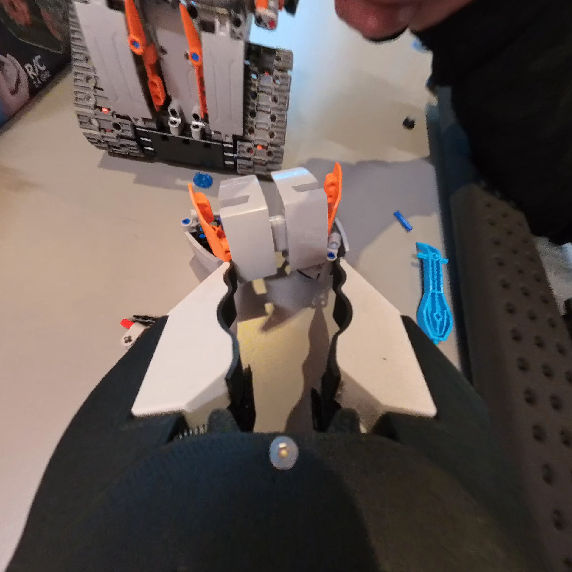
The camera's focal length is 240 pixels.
The table at (62,247) appears at a camera distance of 17 cm.
The front-to-back separation from the point at (233,262) back to the point at (63,1) is 9 cm.
In this image, the depth of the point at (177,179) is roughly 21 cm.
Taking depth into account, the table at (62,247) and the point at (441,113) are 43 cm apart.
